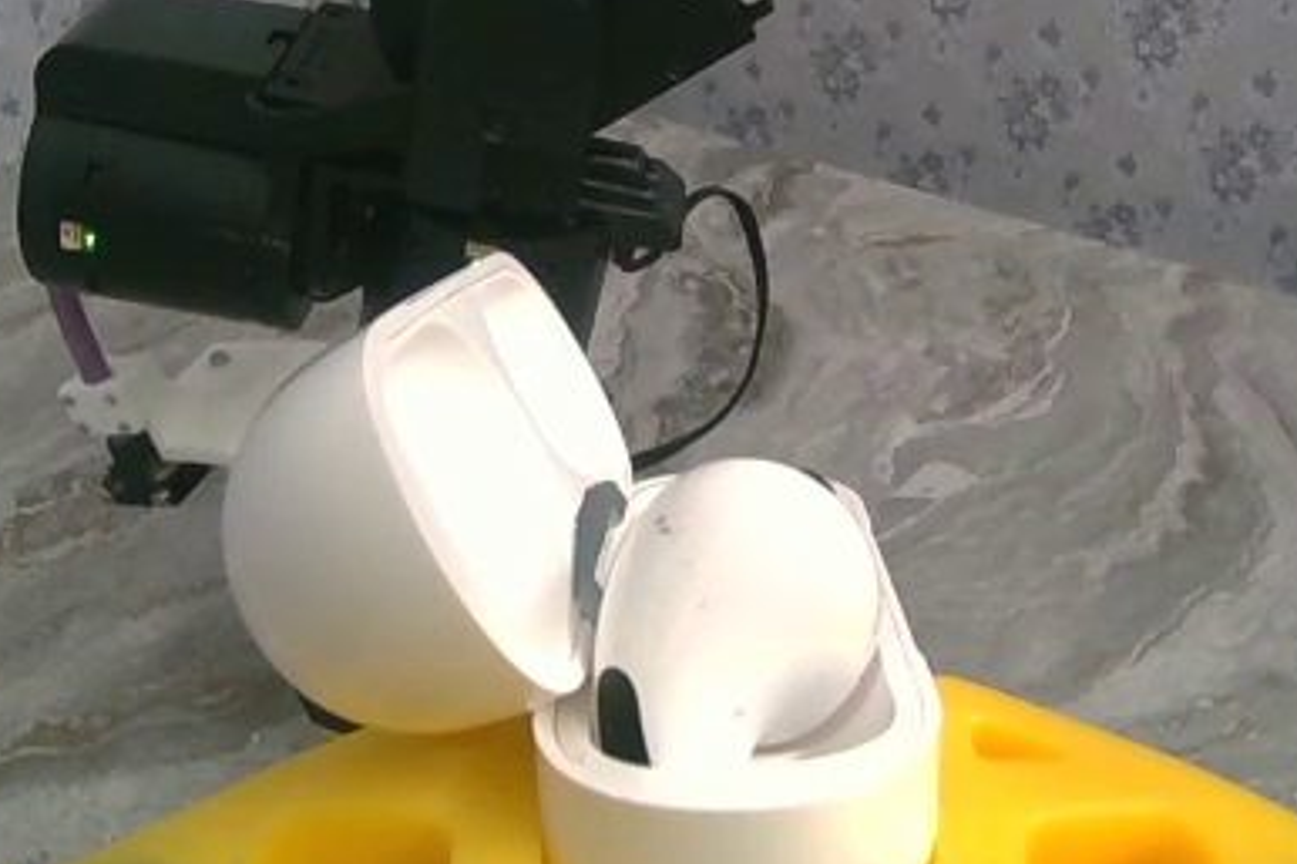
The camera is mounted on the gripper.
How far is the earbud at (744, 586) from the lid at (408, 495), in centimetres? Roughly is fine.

2 cm

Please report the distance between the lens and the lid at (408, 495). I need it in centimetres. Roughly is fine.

6 cm

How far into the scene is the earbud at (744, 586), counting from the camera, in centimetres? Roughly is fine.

7 cm

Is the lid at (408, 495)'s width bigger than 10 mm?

yes

